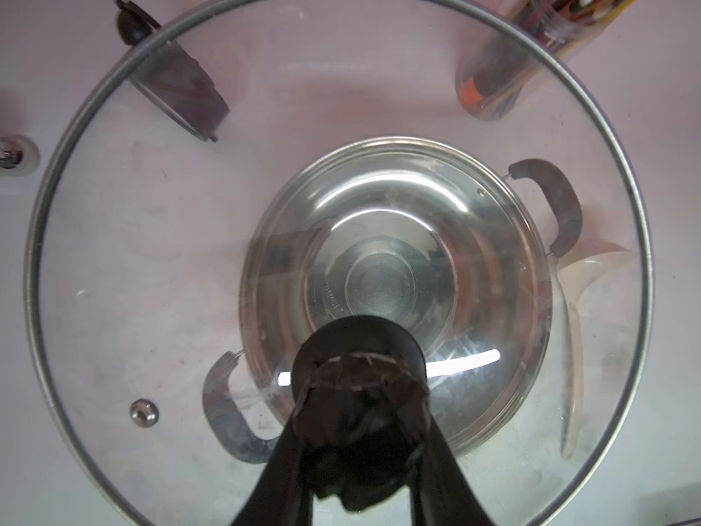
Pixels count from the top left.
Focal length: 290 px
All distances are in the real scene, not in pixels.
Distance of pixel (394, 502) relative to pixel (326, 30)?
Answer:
0.436m
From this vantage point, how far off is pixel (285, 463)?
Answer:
0.066m
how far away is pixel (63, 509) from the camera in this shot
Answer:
0.340m
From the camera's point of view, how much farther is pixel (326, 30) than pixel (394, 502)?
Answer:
0.300m
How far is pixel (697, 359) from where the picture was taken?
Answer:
0.384m
